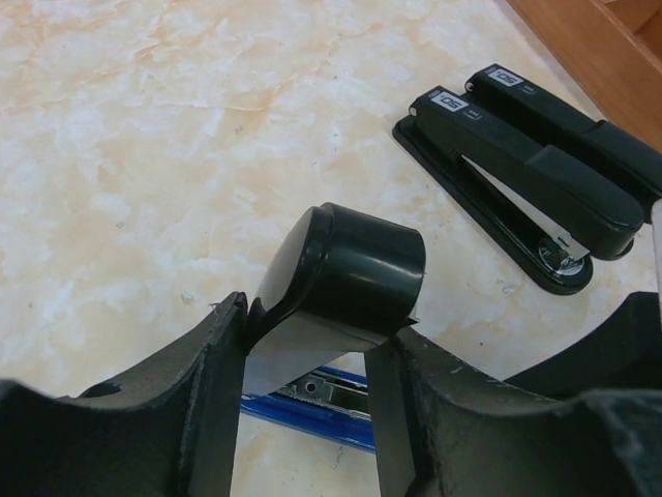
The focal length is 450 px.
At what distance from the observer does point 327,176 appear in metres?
0.293

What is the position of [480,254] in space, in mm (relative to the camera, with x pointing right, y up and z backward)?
(93, -4, -284)

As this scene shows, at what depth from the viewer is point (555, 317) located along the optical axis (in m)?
0.273

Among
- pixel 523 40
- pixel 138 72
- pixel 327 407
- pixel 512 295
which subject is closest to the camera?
pixel 327 407

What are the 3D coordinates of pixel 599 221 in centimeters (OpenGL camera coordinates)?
(13.7, 1.4, -23.4)

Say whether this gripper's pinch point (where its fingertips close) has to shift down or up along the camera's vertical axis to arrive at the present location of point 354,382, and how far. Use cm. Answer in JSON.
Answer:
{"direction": "down", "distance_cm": 4.6}

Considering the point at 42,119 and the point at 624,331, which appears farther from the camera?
the point at 42,119

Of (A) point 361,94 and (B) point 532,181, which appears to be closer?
(B) point 532,181

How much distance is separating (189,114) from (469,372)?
0.889 feet

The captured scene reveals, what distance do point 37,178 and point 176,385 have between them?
0.252 metres

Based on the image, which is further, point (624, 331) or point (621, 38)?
point (621, 38)

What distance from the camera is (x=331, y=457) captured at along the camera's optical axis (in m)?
0.221

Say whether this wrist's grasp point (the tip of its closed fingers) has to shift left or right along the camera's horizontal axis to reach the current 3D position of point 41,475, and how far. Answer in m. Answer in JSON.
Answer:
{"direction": "left", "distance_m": 0.016}

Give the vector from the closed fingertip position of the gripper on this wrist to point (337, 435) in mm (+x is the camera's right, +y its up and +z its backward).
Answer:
(11, -70, -66)

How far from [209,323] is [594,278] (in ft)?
0.861

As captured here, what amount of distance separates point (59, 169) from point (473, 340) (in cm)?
27.0

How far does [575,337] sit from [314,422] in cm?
16.4

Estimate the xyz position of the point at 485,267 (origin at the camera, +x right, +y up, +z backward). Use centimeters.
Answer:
(9.5, -1.2, -28.1)

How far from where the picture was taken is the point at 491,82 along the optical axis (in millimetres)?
300

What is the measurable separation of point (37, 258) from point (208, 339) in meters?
0.197

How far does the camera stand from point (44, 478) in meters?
0.037

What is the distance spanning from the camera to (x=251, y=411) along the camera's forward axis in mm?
217

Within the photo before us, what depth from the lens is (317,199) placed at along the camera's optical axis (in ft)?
0.933

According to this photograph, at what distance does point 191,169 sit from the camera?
0.281 meters

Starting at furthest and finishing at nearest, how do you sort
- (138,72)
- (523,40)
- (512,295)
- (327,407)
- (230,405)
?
1. (523,40)
2. (138,72)
3. (512,295)
4. (327,407)
5. (230,405)

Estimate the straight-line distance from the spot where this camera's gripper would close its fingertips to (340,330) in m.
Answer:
0.045

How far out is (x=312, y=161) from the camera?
29.7cm
